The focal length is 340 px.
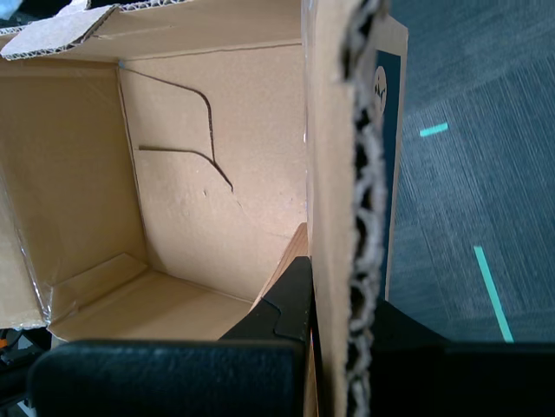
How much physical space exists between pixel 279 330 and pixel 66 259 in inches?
9.99

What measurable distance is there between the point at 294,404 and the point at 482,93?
0.420 metres

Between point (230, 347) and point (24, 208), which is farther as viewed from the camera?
point (24, 208)

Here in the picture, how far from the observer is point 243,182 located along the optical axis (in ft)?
0.804

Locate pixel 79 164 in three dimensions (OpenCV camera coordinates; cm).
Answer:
(-15.5, -3.4, 25.3)

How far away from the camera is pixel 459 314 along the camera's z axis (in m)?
0.417

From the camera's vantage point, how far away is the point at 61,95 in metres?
0.235

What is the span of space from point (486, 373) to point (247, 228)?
22.4 centimetres

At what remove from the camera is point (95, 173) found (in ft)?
0.867

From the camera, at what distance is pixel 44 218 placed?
0.237 m

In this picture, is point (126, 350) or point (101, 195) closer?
point (126, 350)

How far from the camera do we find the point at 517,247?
1.273ft

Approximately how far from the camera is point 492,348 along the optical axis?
35mm

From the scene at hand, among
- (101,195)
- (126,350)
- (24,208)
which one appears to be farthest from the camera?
(101,195)

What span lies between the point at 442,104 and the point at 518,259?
200 millimetres

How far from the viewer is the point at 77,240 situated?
0.259m

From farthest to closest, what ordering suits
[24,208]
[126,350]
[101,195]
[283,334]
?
[101,195], [24,208], [283,334], [126,350]

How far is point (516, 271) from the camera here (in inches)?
15.47

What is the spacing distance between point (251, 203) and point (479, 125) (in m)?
0.283

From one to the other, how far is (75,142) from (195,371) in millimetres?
266

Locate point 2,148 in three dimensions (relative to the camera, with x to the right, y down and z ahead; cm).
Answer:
(-17.9, -3.8, 21.1)

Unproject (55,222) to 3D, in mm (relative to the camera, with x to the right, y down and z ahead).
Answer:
(-167, 9, 243)
